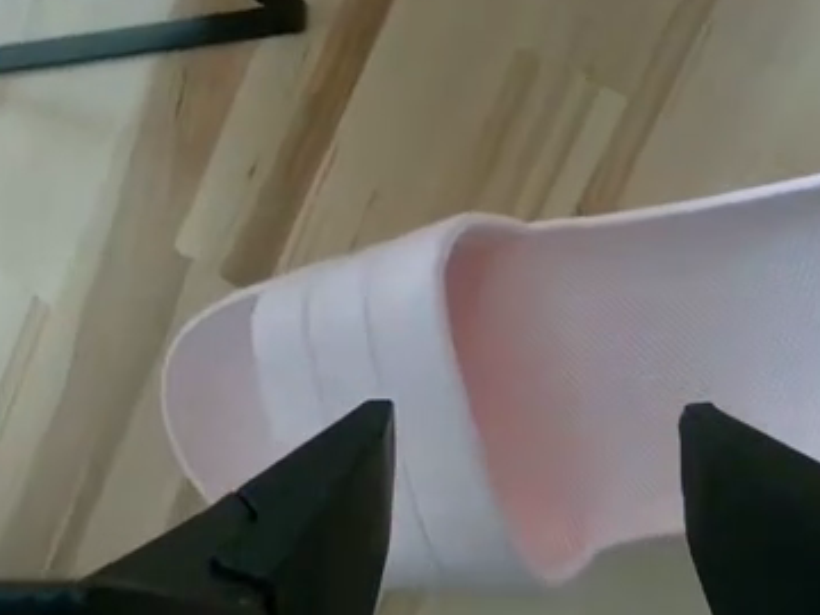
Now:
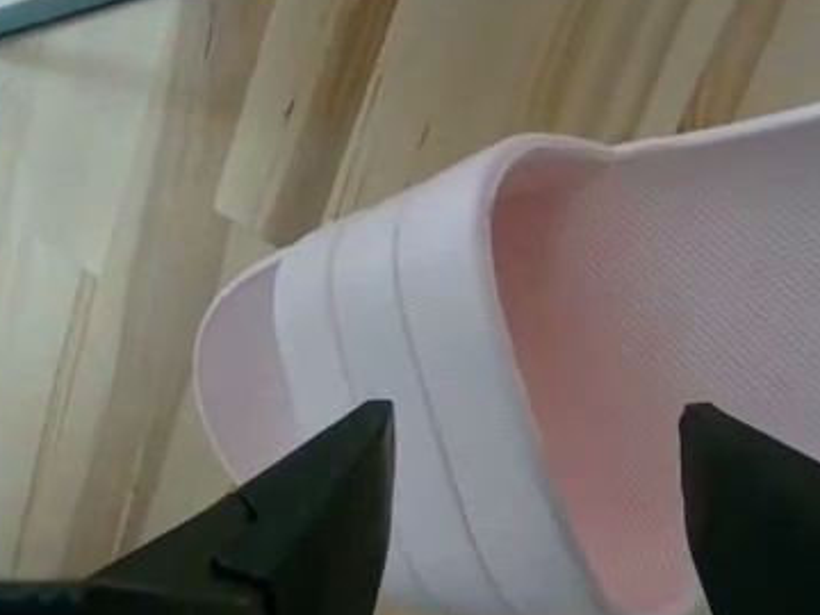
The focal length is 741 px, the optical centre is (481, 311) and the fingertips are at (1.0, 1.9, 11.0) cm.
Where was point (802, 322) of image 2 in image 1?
[677, 357]
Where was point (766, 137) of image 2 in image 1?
[649, 224]
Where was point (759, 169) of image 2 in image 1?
[635, 245]
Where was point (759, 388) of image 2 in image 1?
[648, 408]
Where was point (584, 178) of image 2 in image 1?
[510, 246]
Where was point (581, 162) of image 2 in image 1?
[508, 235]
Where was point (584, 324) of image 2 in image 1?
[502, 357]
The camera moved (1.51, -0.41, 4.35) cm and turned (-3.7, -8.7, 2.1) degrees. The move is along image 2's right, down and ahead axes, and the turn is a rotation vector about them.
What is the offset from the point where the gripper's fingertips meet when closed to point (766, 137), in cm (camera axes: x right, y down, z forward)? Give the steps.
Match in image 1: (649, 224)
Lens distortion: small
With the camera's turn undone = (649, 224) rotated by (3.7, 8.7, -2.1) degrees = (770, 161)
Shift in y = 161 - 137 = 24 px
Pixels from centre = 161 - 311 = -150 px
Depth = (focal length · move down - pixels from centre · move ahead) / shift = (741 · (-0.41) - (-150) · 4.35) / 24 = (-303.81 - (-652.5)) / 24 = 348.69 / 24 = 14.5 cm
Right of the camera = (x - centre x) · depth / focal length = (766 - 481) · 14.5 / 741 = 5.6 cm
Down from the camera = (y - centre y) · depth / focal length = (137 - 311) · 14.5 / 741 = -3.4 cm
From the fingertips = (right, down, depth) - fingertips = (5.6, -3.4, 14.5) - (1.0, 1.9, 11.0) = (4.6, -5.3, 3.5) cm
Between the fingers? no
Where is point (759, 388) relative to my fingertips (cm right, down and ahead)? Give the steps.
Match in image 1: (648, 408)
Lens distortion: small
With the camera's turn undone = (648, 408) rotated by (3.7, 8.7, -2.1) degrees = (773, 355)
Shift in y = 355 - 388 = -33 px
Pixels from centre = 355 - 311 = 44 px
Depth = (focal length · move down - pixels from centre · move ahead) / shift = (741 · (-0.41) - 44 · 4.35) / (-33) = (-303.81 - 191.4) / (-33) = -495.21 / (-33) = 15.0 cm
Right of the camera = (x - centre x) · depth / focal length = (759 - 481) · 15.0 / 741 = 5.6 cm
Down from the camera = (y - centre y) · depth / focal length = (388 - 311) · 15.0 / 741 = 1.6 cm
From the fingertips = (right, down, depth) - fingertips = (5.6, 1.6, 15.0) - (1.0, 1.9, 11.0) = (4.6, -0.3, 4.0) cm
Between the fingers? no
